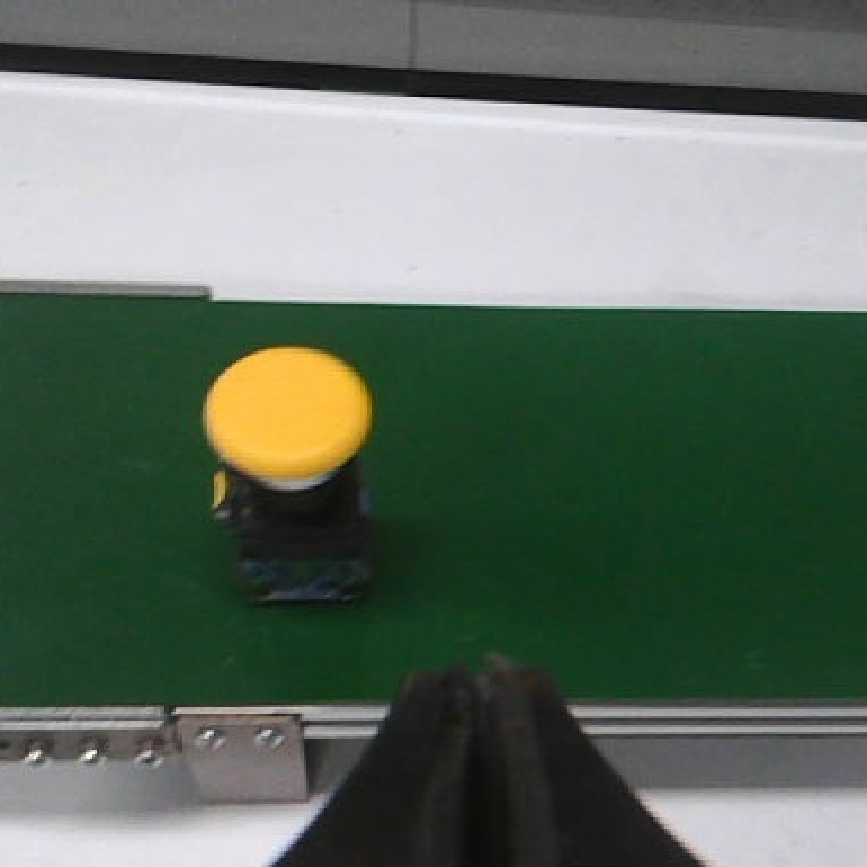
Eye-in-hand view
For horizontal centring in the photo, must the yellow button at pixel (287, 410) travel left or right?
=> right
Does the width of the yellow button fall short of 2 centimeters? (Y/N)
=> N
